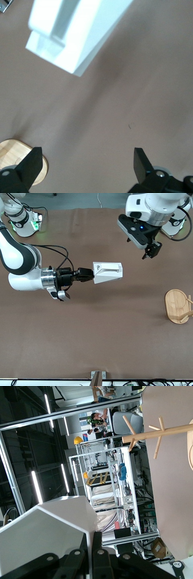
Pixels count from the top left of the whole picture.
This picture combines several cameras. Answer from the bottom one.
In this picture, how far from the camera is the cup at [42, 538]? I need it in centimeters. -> 17.6 cm.
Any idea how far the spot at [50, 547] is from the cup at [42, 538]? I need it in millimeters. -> 16 mm.
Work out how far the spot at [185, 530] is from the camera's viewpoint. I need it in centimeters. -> 80.9 cm.
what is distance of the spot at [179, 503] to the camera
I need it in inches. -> 32.7 in.
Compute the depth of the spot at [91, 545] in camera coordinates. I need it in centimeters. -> 13.3 cm.
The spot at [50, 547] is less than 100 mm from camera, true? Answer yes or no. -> No.
